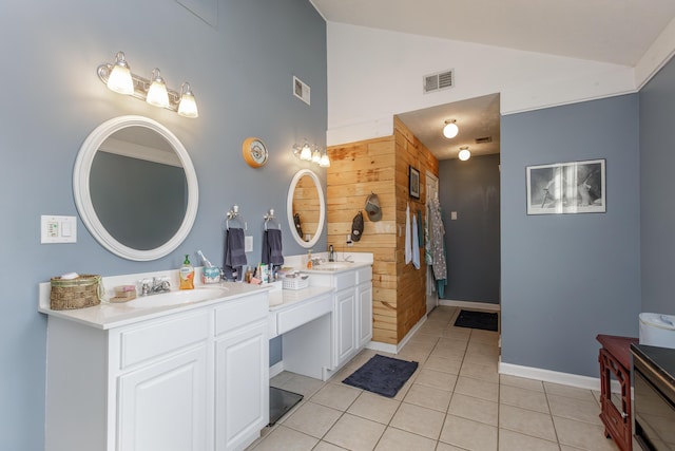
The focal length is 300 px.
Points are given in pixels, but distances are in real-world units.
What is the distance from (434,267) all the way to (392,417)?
8.96 feet

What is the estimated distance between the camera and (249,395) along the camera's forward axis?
1.71 meters

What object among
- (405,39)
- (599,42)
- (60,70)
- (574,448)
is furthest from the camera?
(405,39)

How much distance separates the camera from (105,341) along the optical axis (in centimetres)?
113

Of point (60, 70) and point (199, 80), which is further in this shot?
point (199, 80)

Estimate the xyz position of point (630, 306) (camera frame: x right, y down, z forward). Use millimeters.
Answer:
(2245, 623, 2291)

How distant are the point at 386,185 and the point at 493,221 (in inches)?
101

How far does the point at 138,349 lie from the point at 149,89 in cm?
142

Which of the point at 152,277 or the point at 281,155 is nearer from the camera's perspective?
the point at 152,277

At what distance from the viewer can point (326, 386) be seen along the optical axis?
2.49 m

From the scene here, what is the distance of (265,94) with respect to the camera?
8.66 feet

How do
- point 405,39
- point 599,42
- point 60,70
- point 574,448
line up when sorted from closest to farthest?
point 60,70
point 574,448
point 599,42
point 405,39

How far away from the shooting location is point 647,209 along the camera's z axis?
2160mm

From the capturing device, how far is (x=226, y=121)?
7.42 feet

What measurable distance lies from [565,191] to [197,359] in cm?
289

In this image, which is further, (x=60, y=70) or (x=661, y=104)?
(x=661, y=104)

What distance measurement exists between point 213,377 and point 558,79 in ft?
10.8

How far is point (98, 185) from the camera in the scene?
61.4 inches

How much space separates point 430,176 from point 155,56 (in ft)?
12.4

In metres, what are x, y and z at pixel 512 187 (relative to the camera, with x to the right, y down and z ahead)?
(1.55, -0.34, 2.65)

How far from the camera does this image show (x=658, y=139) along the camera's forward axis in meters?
2.02

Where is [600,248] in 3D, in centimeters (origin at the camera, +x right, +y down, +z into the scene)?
(208, 18, 237)

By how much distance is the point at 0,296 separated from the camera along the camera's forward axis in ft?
4.09
